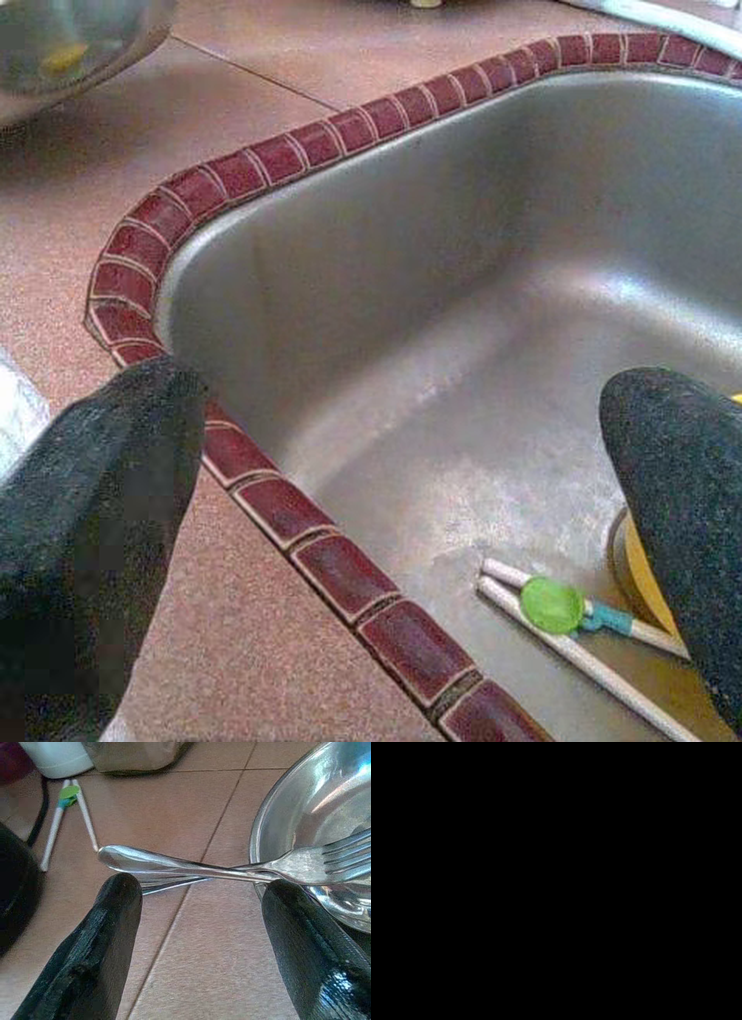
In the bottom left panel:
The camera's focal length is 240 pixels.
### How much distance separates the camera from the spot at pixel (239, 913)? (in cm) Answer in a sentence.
The camera is separated from the spot at pixel (239, 913) by 14.4 cm.

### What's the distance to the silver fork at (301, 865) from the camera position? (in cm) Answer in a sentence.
The depth of the silver fork at (301, 865) is 13.1 cm.

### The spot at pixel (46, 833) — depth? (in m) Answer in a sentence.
Measured from the camera, the spot at pixel (46, 833) is 0.259 m away.

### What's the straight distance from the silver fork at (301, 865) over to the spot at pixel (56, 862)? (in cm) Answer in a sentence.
The distance of the silver fork at (301, 865) from the spot at pixel (56, 862) is about 21.4 cm.

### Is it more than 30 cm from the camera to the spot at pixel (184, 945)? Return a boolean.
False

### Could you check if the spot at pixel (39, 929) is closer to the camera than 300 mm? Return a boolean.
True

